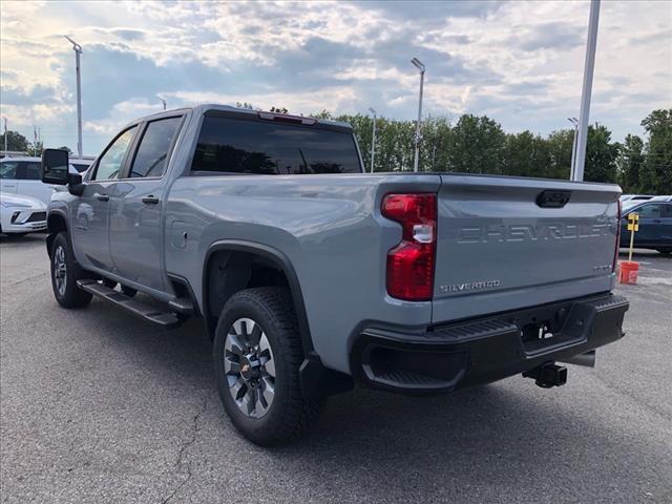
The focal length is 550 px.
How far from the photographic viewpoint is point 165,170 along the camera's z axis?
4227 mm

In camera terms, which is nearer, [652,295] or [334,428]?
[334,428]

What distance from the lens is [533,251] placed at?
2.85 meters

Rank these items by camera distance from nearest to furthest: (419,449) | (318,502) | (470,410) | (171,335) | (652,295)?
(318,502) < (419,449) < (470,410) < (171,335) < (652,295)

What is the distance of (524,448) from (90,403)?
2.86 m

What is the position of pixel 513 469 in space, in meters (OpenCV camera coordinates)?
(0.98, 1.20, 3.03)

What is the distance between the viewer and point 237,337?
3311 mm

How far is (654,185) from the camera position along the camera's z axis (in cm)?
5638

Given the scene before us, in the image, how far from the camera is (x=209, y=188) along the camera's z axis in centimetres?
359

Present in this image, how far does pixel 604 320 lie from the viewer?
3.14 meters

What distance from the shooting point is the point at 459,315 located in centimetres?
252

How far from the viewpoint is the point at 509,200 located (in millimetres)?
2711

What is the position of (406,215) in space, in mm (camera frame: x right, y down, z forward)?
(308, -157, 2385)

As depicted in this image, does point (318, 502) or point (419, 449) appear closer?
point (318, 502)

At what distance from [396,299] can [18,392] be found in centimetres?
309

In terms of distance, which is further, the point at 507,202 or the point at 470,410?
the point at 470,410

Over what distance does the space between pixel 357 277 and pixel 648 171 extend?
65.0 meters

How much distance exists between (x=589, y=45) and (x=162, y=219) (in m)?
11.4

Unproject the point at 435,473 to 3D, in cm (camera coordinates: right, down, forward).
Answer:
(54, 119, 297)

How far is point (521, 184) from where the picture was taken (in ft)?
8.96

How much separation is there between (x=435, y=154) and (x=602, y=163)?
25091mm

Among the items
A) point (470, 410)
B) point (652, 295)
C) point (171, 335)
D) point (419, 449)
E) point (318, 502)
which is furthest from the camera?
point (652, 295)

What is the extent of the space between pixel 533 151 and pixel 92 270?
77.8 meters
